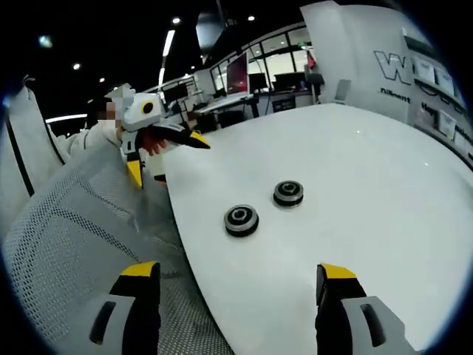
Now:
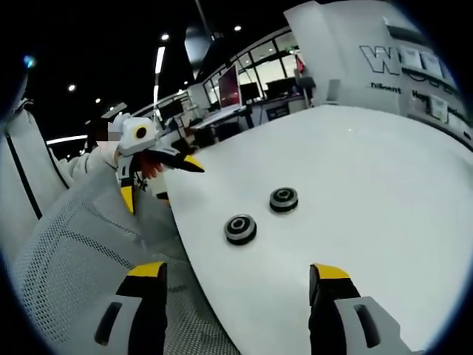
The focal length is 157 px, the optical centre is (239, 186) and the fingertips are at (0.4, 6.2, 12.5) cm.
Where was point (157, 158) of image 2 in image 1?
[162, 134]
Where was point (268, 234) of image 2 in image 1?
[271, 227]
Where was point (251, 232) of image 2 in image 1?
[253, 224]
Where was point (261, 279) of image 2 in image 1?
[262, 276]
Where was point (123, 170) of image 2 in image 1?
[129, 145]
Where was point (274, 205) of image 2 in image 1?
[278, 199]
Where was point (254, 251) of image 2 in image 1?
[255, 245]
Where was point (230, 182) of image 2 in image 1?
[233, 170]
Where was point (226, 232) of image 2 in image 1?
[226, 222]
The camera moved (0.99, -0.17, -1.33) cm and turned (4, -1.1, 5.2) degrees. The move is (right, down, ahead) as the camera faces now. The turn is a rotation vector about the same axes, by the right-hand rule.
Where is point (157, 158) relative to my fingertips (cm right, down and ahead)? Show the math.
In image 1: (162, 134)
Lens distortion: too large to triangulate
Depth ≈ 29.2 cm
Right of the camera ≈ -16.9 cm
Down from the camera ≈ -5.8 cm
From the fingertips = (right, down, depth) - fingertips = (-16.9, -5.8, 29.2) - (0.4, 6.2, 12.5) = (-17.3, -12.0, 16.7) cm
Between the fingers? no
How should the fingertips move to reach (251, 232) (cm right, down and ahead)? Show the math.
In image 1: (253, 224)
Lens distortion: small
Without the rotation = (253, 224) rotated by (-4, 1.1, -5.2) degrees = (260, 234)
Parallax in x = 260 - 251 = 9 px, too small to triangulate
Depth ≈ 19.3 cm
Right of the camera ≈ 1.6 cm
Down from the camera ≈ 5.8 cm
From the fingertips = (right, down, depth) - fingertips = (1.6, 5.8, 19.3) - (0.4, 6.2, 12.5) = (1.2, -0.4, 6.8) cm
Between the fingers? no
